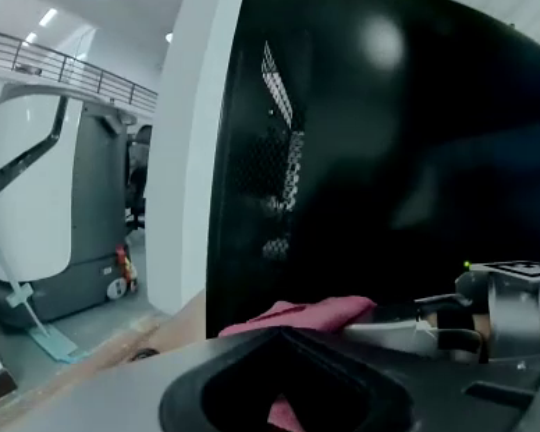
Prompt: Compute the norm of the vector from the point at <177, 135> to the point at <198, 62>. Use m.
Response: It's about 0.355 m.

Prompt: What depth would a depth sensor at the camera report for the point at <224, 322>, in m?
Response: 0.202 m or so.

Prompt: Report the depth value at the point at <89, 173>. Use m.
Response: It's about 0.834 m away.

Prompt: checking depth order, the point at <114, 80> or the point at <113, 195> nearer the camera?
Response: The nearer one is the point at <113, 195>.

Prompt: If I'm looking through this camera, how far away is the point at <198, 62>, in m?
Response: Depth: 0.819 m.

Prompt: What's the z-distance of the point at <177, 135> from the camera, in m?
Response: Around 0.890 m.

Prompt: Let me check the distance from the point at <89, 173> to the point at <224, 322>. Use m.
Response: Close to 1.084 m.

